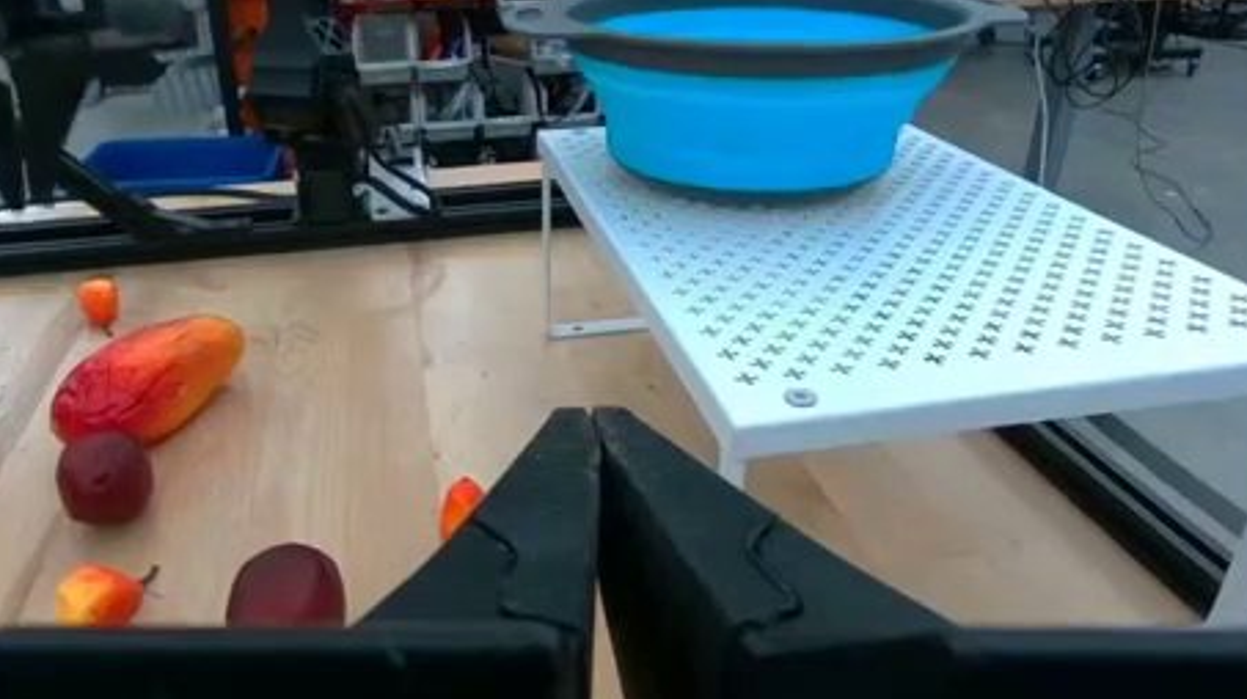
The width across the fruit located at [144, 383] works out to 0.058 m.
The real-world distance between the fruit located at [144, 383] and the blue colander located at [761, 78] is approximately 0.348 m.
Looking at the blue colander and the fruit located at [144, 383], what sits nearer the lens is the blue colander.
